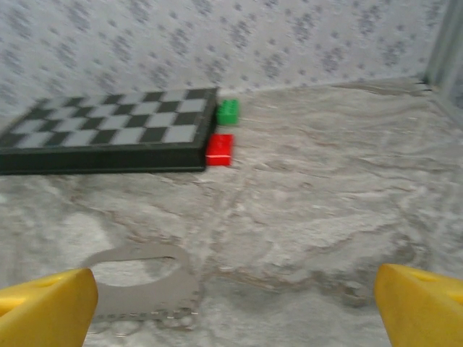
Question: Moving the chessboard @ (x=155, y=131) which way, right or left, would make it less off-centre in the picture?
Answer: right

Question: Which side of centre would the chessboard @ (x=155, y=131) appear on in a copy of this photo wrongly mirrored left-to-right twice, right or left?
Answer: left

